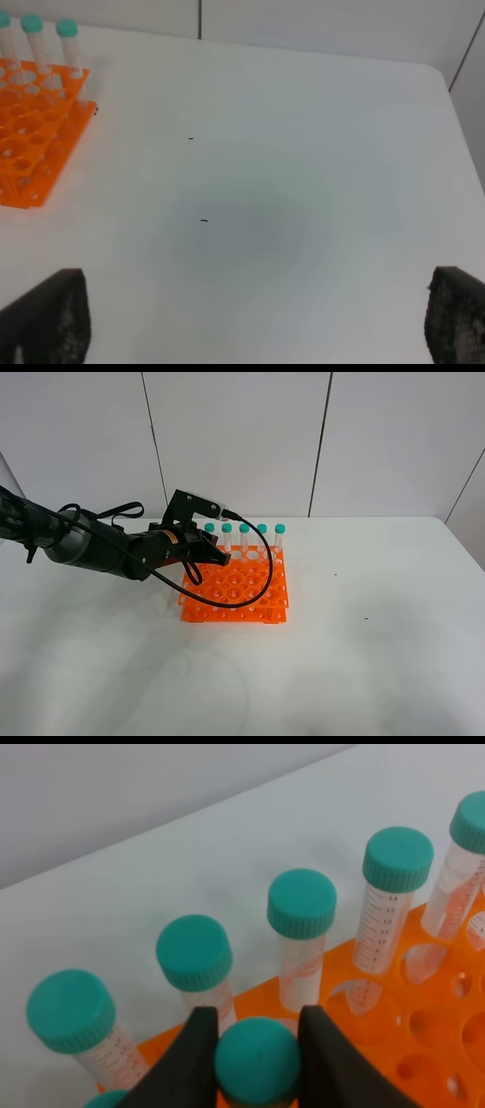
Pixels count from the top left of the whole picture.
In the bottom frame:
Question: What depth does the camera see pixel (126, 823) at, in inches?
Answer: 13.7 inches

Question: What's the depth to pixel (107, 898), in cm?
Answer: 31.9 centimetres

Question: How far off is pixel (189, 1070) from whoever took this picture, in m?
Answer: 0.074 metres

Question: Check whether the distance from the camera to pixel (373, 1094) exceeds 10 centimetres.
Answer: No

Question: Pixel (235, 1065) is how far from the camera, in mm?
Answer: 86 millimetres

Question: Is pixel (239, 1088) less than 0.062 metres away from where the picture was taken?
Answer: No

